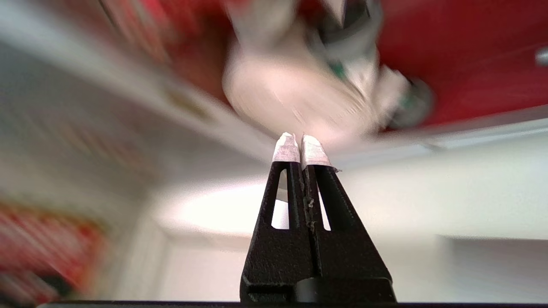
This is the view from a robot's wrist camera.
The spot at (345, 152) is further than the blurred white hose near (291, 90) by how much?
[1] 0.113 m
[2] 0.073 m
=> [1]
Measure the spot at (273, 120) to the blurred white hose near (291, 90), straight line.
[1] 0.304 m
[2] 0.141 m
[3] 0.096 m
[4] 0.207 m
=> [3]
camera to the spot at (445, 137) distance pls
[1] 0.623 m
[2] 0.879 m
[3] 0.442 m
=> [3]
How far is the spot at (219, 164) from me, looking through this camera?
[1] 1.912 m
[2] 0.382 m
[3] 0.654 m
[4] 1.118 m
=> [3]
